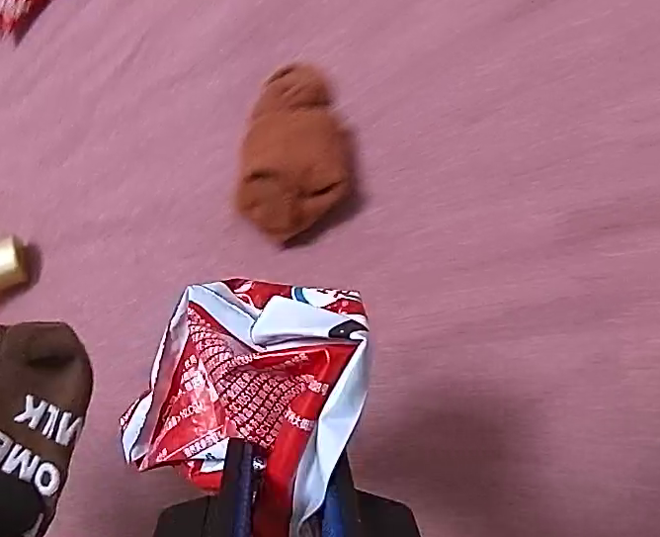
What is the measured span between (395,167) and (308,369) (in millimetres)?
176

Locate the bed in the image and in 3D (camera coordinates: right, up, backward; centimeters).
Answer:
[579, 229], at (10.4, 1.7, -23.7)

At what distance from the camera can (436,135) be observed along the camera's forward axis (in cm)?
27.1

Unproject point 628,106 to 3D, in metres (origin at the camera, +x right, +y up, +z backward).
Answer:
(0.134, 0.073, -0.241)

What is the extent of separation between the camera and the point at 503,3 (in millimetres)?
275

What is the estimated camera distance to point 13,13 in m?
0.415

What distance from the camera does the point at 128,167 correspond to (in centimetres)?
33.9

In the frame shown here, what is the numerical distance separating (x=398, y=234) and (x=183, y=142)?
13.8cm

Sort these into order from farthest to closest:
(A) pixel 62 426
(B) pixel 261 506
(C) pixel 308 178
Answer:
(C) pixel 308 178, (A) pixel 62 426, (B) pixel 261 506

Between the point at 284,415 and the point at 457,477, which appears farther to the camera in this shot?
the point at 457,477

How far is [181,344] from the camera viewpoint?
0.443ft

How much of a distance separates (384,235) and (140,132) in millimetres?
169

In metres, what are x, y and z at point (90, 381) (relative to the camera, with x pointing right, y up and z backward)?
(-0.076, -0.035, -0.180)

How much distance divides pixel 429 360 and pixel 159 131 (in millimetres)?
203

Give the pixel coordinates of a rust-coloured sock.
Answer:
(298, 157)

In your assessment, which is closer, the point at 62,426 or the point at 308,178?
the point at 62,426

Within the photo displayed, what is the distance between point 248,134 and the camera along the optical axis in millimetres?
281

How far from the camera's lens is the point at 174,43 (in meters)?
0.351

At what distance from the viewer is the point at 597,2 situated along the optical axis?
0.258 metres
